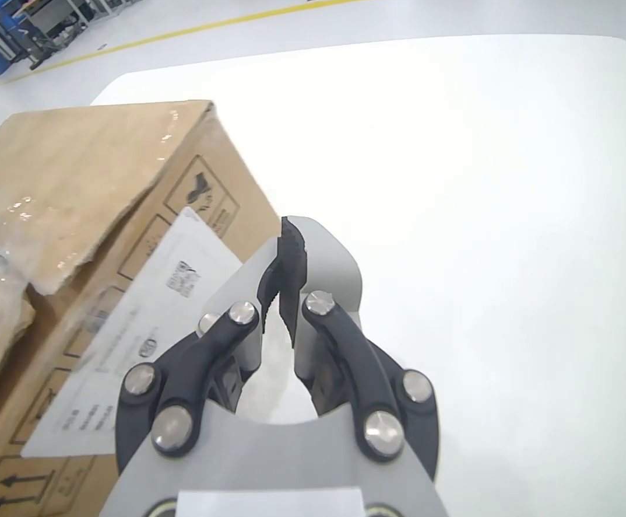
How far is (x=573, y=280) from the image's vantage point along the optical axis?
0.209 meters

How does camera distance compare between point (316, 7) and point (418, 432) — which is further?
point (316, 7)

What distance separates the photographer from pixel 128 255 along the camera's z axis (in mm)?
122

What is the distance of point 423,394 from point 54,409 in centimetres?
14.7

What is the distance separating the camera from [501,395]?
0.635 ft

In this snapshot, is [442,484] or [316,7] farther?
[316,7]

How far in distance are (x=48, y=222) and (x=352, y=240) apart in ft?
0.735

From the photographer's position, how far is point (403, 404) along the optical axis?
6.9 centimetres

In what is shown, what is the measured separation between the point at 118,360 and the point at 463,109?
1.233ft

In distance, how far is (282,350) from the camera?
9.56 inches

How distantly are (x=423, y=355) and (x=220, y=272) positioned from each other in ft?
0.521

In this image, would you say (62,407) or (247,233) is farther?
(247,233)

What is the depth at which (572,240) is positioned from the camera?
220 millimetres

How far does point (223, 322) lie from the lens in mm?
81

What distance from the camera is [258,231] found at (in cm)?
21.5

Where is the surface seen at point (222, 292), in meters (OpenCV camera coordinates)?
(-0.031, 0.011, 0.095)

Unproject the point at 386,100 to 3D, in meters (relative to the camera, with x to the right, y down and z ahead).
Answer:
(0.089, -0.193, 0.335)

